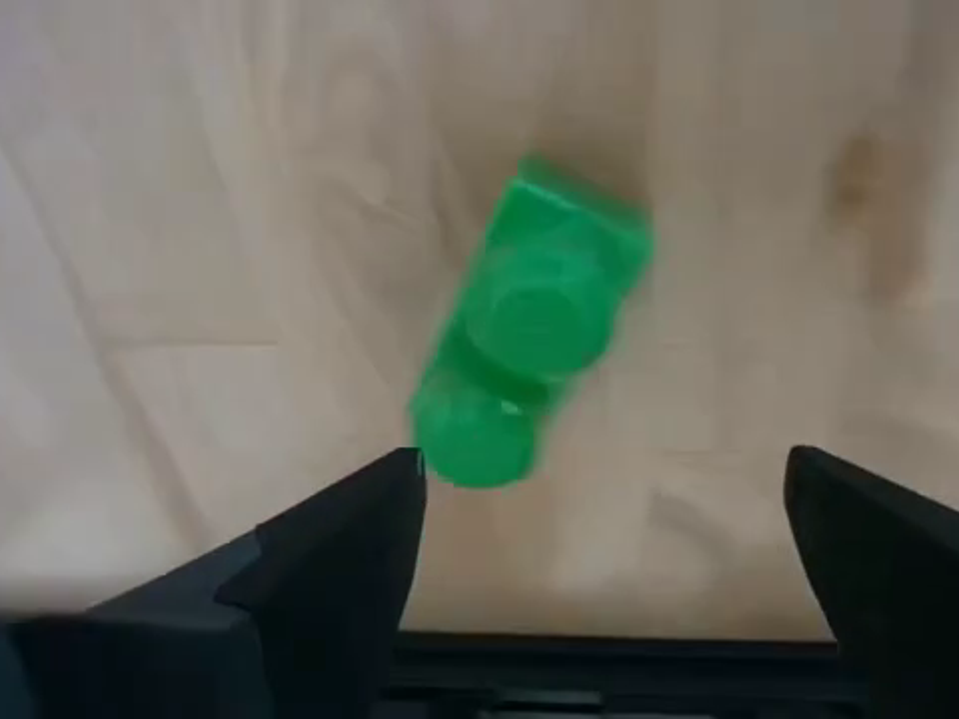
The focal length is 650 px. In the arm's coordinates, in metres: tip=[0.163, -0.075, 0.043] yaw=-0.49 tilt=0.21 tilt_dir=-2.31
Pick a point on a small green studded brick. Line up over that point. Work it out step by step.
Small green studded brick: pixel (526, 324)
Where the gripper would land: (609, 330)
Gap right in the picture ≈ -0.017 m
Gap up in the picture ≈ 0.018 m
Picture right, in the arm's axes = (cos(yaw), sin(yaw)) = (cos(-0.49), sin(-0.49)) = (0.882, -0.471)
Picture up, in the arm's axes = (-sin(yaw), cos(yaw)) = (0.471, 0.882)
Move = gap right × picture right + gap up × picture up = -0.017 × (0.882, -0.471) + 0.018 × (0.471, 0.882) = (-0.007, 0.024) m
Goal = tip + move = (0.163, -0.075) + (-0.007, 0.024) = (0.156, -0.051) m
Distance to move = √((-0.007)² + 0.024²) = 0.025 m
Lined up before moving (within 0.02 m)? 0.025 ≥ 0.02, so no
